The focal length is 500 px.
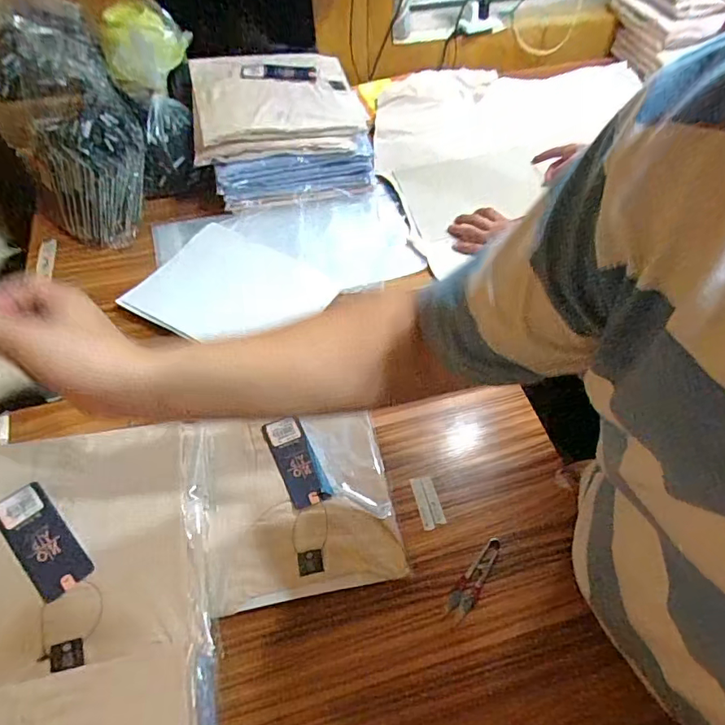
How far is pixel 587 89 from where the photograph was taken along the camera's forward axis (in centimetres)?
112.8

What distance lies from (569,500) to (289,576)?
0.328 metres

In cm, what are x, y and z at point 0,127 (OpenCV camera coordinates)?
(-55.0, -35.1, 81.7)

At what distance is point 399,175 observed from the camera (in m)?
0.928

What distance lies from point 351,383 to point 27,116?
2.400 feet

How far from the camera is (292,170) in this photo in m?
0.828

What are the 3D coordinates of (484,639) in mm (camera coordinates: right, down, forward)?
(123, 280, 473)

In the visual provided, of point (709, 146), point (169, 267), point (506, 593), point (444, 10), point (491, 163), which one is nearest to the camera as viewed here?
point (709, 146)

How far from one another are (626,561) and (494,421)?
0.257 meters

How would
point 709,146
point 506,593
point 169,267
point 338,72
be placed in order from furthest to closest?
point 338,72 → point 169,267 → point 506,593 → point 709,146

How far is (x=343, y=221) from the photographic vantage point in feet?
2.852

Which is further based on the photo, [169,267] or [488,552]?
[169,267]

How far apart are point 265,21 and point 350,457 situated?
1.139 meters

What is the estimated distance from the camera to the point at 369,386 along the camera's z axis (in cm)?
40.3

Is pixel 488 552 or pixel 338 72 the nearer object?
pixel 488 552

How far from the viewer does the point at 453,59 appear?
1168 millimetres

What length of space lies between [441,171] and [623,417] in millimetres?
798

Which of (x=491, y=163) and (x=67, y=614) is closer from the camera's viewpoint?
(x=67, y=614)

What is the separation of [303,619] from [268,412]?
0.238 metres

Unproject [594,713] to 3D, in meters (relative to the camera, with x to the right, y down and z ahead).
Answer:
(0.218, 0.330, 0.432)

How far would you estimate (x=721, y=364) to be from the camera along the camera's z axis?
20.3 cm

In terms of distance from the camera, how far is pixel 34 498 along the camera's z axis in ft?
1.550

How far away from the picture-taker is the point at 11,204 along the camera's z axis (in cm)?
93.3
